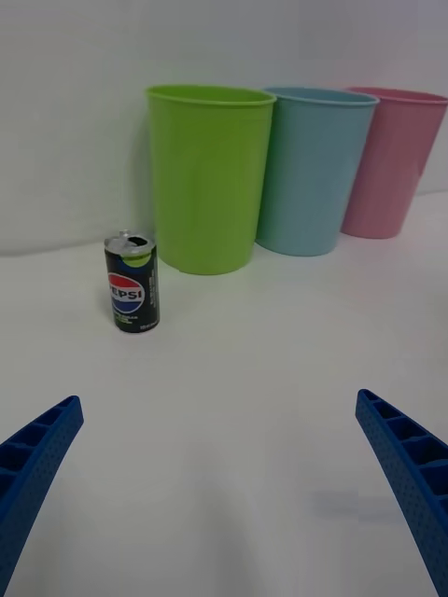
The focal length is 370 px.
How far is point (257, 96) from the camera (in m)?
0.49
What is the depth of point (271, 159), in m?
0.52
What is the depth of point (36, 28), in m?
0.42
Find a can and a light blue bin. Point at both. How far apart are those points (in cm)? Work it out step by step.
Can: pixel (131, 266), depth ≈ 35.5 cm
Light blue bin: pixel (315, 154), depth ≈ 48.9 cm
Gap across the image ≈ 26.8 cm
Depth gap = 48.9 - 35.5 = 13.4 cm
Straight-line distance = √(gap across the image² + depth gap²) = √(26.8² + 13.4²) = 30.0 cm
